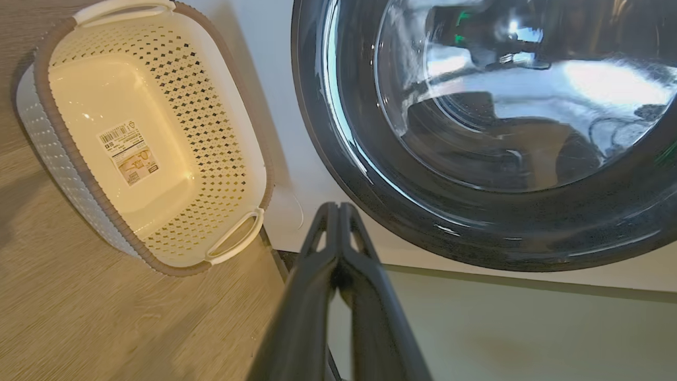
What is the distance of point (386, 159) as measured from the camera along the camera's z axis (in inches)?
17.09

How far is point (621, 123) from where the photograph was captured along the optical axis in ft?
1.050

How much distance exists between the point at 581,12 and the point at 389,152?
24.9 centimetres

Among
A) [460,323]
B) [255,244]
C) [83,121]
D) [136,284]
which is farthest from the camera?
[255,244]

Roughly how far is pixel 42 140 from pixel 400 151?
407 millimetres

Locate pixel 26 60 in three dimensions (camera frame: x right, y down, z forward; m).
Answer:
(-0.371, -0.153, 0.356)

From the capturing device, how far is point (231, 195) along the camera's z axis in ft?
1.682

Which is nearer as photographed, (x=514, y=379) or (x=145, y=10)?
(x=145, y=10)

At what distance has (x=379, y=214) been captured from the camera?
465 mm

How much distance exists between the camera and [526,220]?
1.270 feet

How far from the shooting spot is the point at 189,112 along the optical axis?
497mm

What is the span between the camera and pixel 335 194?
21.16 inches

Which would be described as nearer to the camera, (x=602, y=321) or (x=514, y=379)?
(x=602, y=321)

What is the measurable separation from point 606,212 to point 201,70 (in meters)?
0.528

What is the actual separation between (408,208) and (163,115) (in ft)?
1.297

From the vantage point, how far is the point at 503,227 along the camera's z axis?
401mm

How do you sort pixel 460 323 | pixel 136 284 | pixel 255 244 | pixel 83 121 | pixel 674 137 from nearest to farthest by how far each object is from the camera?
pixel 674 137 → pixel 83 121 → pixel 136 284 → pixel 460 323 → pixel 255 244

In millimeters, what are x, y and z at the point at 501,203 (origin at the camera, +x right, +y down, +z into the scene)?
(196, 16, 394)

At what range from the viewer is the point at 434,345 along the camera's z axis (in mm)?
635

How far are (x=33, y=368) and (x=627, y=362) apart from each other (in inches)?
30.14

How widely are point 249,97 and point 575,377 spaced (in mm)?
683

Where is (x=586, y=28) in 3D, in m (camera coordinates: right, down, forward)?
(0.245, -0.159, 0.303)

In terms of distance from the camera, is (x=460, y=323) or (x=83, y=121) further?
(x=460, y=323)
